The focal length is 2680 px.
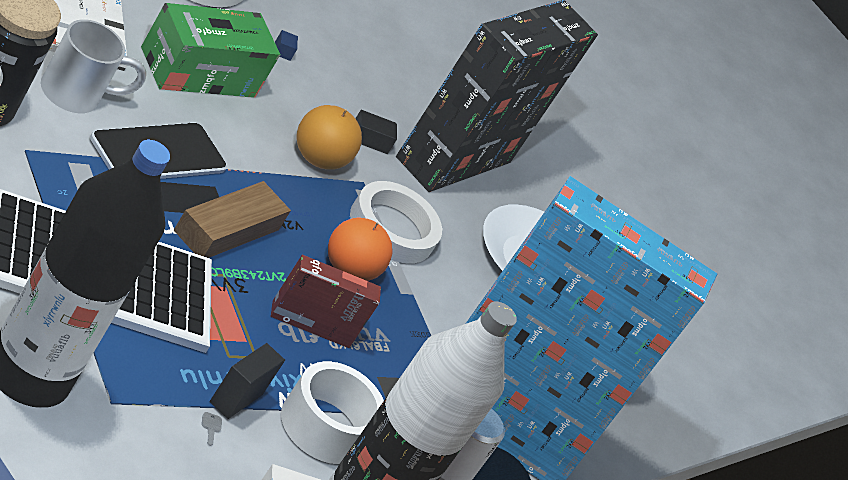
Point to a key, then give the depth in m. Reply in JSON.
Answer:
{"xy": [211, 425], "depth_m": 2.659}

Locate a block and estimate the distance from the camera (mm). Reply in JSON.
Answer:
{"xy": [232, 220], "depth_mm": 2845}

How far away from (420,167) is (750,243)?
487mm

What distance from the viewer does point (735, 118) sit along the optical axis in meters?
3.534

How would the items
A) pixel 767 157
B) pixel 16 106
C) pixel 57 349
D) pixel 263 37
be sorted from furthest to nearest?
pixel 767 157 > pixel 263 37 > pixel 16 106 > pixel 57 349

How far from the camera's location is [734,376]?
3134 millimetres

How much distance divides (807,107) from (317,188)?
0.912m

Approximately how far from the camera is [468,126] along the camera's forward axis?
304.1cm

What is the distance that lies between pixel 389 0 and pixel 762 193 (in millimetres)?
543

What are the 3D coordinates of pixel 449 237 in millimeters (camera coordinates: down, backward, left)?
(-3, -3062, -29)

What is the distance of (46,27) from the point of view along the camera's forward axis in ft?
8.992

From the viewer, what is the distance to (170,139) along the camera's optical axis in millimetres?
2930

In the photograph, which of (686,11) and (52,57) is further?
(686,11)

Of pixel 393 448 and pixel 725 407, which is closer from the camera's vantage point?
pixel 393 448

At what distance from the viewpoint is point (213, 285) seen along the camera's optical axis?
2.808m

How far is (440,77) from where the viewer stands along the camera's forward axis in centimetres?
327.8

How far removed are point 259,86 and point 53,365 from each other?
62.8 centimetres

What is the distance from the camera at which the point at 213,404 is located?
2.680 m

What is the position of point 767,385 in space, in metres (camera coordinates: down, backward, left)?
(0.171, -3.152, -0.405)
